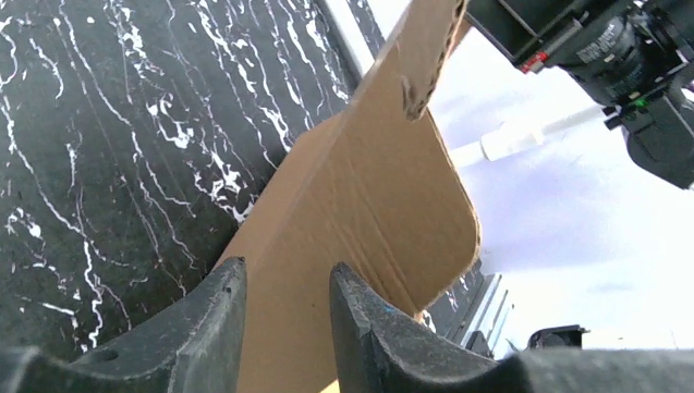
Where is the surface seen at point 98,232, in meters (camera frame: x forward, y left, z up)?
(0.268, 0.150, -0.022)

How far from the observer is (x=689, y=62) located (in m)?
0.406

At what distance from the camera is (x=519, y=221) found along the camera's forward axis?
2.709 feet

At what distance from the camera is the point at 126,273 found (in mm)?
274

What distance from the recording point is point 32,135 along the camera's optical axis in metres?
0.253

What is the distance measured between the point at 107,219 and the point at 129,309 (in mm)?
57

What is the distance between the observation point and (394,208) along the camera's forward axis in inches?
6.11

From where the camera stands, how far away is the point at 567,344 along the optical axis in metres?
0.562

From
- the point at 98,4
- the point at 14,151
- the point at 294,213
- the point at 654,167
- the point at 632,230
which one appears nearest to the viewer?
the point at 294,213

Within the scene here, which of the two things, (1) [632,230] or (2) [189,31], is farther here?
(1) [632,230]

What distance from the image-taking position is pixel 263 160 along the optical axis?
426mm

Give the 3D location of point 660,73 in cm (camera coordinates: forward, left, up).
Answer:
(42.5, -26.0, 10.2)

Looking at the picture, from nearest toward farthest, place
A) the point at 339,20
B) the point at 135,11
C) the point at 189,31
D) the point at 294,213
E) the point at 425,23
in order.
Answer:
the point at 425,23 → the point at 294,213 → the point at 135,11 → the point at 189,31 → the point at 339,20

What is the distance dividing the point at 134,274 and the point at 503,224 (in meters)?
0.684

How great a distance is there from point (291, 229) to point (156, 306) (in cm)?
16.5

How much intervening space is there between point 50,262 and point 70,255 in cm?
1.2

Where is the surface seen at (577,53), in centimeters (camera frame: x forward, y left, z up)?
(39.5, -18.0, 11.2)

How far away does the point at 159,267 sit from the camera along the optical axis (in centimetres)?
29.6

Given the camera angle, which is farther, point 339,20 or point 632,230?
point 632,230

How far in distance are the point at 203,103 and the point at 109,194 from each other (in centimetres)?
12.9

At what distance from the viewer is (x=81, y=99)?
0.288m

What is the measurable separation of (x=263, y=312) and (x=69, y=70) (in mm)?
223

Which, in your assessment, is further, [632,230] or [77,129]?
[632,230]
